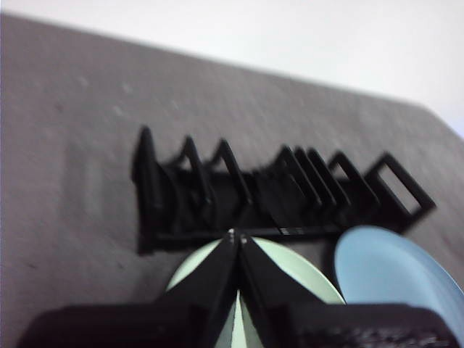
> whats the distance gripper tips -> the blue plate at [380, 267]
approx. 38.8 centimeters
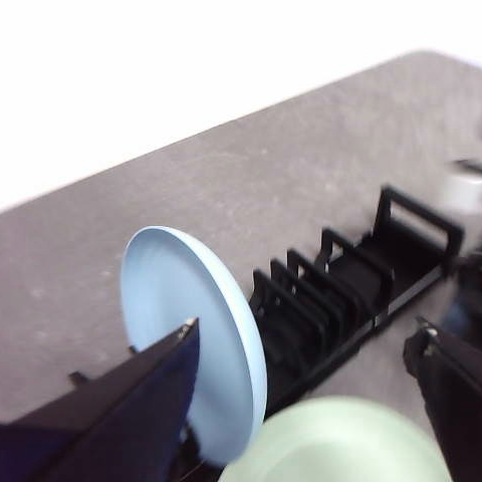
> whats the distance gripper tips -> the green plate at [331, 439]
approx. 32.7 centimeters
